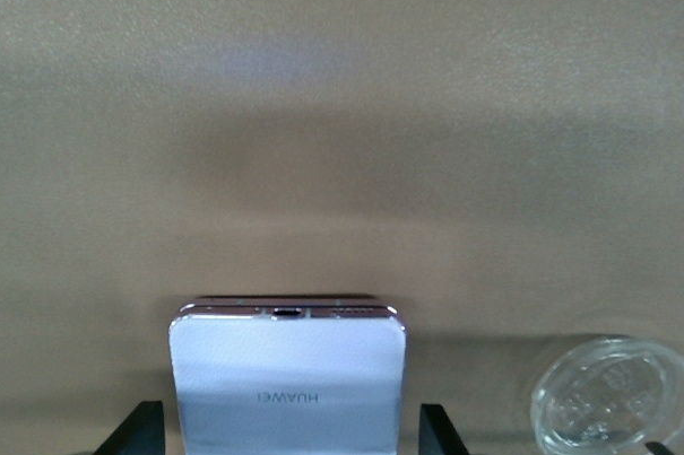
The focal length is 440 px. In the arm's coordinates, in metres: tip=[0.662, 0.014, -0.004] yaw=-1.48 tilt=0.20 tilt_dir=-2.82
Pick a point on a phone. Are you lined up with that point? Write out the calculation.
Phone: pixel (288, 381)
Spot straight below the gripper: (296, 414)
Offset right in the picture ≈ -0.002 m
Offset up in the picture ≈ 0.025 m
Picture right, in the arm's axes = (cos(yaw), sin(yaw)) = (cos(-1.48), sin(-1.48)) = (0.091, -0.996)
Picture up, in the arm's axes = (-sin(yaw), cos(yaw)) = (0.996, 0.091)
Move = offset right × picture right + offset up × picture up = -0.002 × (0.091, -0.996) + 0.025 × (0.996, 0.091) = (0.025, 0.004) m
Goal = tip + move = (0.662, 0.014) + (0.025, 0.004) = (0.687, 0.018) m
Length of the move = √(0.025² + 0.004²) = 0.025 m
Lined up (within 0.02 m)? 0.025 ≥ 0.02, so no
